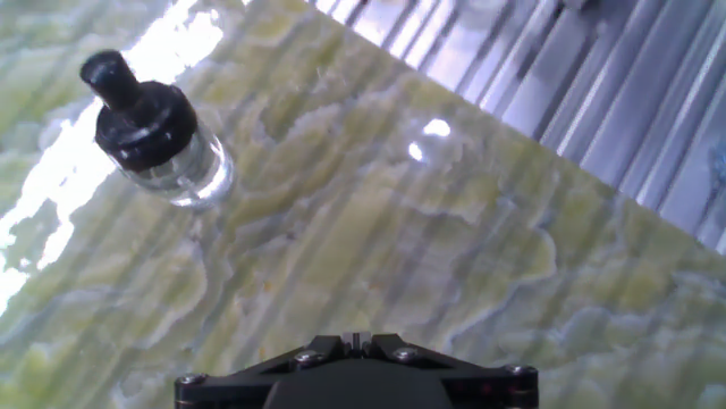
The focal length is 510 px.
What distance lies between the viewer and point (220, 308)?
436mm

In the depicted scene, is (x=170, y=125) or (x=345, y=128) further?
(x=345, y=128)

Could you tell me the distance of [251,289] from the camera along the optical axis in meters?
0.439

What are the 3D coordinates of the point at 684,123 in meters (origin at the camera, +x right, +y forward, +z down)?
(0.283, 0.458, -0.068)

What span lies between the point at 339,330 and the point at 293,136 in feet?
0.575

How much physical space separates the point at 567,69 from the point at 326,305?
30.4 cm

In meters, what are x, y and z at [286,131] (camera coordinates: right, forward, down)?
(-0.073, 0.465, -0.062)

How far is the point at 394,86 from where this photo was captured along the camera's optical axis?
471 mm

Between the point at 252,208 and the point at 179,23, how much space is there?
0.195m

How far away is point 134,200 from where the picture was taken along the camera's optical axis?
45.7 centimetres

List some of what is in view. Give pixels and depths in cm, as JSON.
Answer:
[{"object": "lid", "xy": [138, 114], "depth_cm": 30.3}, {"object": "jar", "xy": [190, 170], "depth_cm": 34.4}]

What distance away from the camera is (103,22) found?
491 mm

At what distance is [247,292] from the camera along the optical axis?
438mm

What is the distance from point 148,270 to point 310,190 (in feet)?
0.510

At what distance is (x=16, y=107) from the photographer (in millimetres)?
477

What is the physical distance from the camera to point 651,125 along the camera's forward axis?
45.8 cm

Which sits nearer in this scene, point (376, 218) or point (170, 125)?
point (170, 125)
